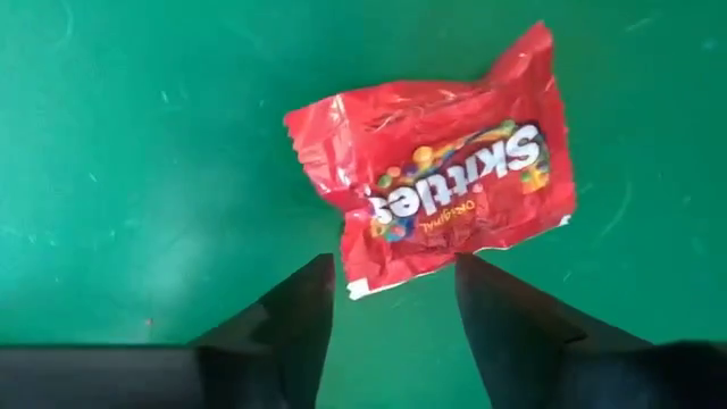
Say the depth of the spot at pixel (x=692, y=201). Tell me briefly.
Estimated at 0.140 m.

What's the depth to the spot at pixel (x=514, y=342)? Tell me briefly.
Somewhere near 0.073 m.

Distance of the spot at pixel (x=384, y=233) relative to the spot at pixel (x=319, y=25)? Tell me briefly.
It comes to 0.067 m.

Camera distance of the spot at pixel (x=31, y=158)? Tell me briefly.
Roughly 0.114 m.

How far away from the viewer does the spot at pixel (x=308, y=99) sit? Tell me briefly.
The camera is 0.113 m from the spot at pixel (x=308, y=99).

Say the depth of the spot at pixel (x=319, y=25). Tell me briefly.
Approximately 0.105 m.

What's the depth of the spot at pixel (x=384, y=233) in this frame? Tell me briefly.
Roughly 0.125 m from the viewpoint.

